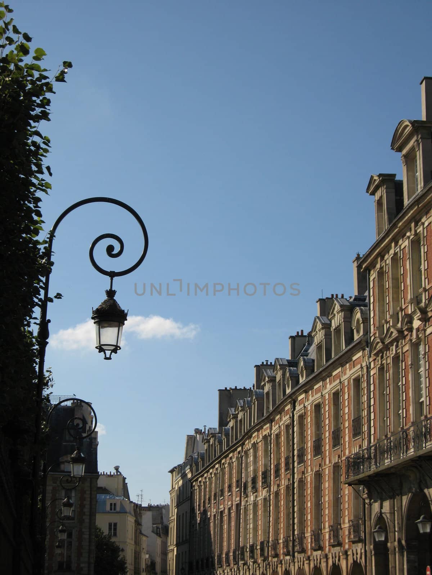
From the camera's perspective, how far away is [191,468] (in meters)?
74.6

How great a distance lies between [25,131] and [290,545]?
97.1 feet

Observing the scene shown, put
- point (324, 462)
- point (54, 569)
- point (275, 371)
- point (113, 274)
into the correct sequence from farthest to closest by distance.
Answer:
1. point (54, 569)
2. point (275, 371)
3. point (324, 462)
4. point (113, 274)

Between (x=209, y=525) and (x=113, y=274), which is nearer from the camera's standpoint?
(x=113, y=274)

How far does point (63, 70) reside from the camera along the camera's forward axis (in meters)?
10.5

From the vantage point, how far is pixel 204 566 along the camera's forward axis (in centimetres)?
6059

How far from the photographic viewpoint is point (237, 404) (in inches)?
2088

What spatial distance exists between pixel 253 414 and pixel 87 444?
1932 centimetres

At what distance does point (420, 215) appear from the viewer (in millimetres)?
23391

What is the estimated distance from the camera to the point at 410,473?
22.2m

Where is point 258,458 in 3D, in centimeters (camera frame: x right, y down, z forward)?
(233, 942, 4456)

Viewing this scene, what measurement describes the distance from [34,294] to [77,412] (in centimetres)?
5310

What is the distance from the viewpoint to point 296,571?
3438 cm

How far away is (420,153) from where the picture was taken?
23609 millimetres

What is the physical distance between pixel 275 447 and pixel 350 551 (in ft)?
43.2

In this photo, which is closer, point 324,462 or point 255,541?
point 324,462

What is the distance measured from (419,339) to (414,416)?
216 cm

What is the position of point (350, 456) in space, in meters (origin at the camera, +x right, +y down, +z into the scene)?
(4.47, 5.65, 26.94)

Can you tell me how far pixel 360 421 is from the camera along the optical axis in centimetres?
2778

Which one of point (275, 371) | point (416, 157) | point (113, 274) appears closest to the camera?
point (113, 274)

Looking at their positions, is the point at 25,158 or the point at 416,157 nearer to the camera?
the point at 25,158

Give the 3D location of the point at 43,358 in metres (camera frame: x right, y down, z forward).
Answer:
(-2.48, 1.02, 11.61)

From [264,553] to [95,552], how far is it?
25.9m
